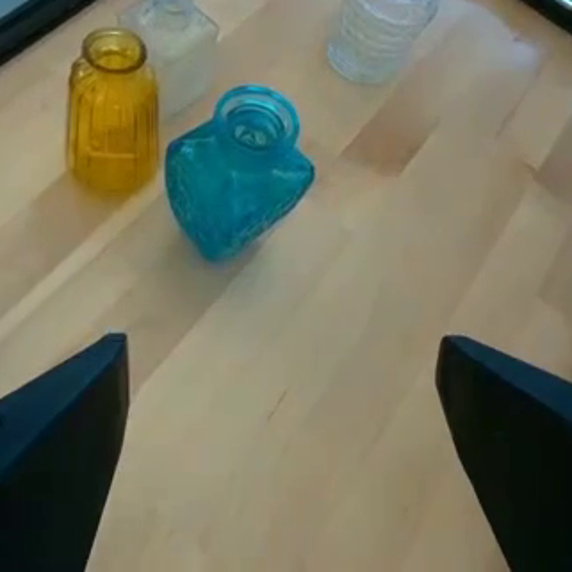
> If the arm carries something sideways from the teal squarish vase at (237, 170) to the yellow vase at (111, 129), which direction does it move across the picture, right or left?
left
> If a caption for this image read 'the teal squarish vase at (237, 170) is on the right, the yellow vase at (111, 129) is on the left', would the caption contain an error?
no
